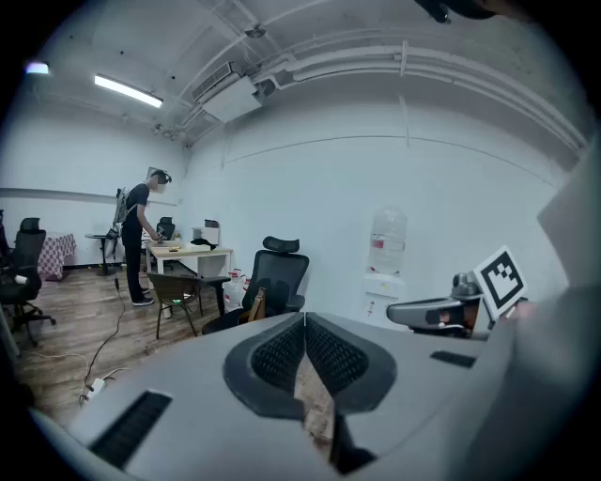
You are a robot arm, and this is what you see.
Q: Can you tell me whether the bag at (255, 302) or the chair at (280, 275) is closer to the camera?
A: The bag, I think.
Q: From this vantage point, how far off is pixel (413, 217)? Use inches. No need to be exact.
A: Around 40 in.
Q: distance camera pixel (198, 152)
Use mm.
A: That's 2621 mm.
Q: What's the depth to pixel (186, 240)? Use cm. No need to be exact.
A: About 268 cm.
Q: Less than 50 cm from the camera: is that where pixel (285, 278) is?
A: no
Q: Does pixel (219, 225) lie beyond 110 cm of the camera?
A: yes
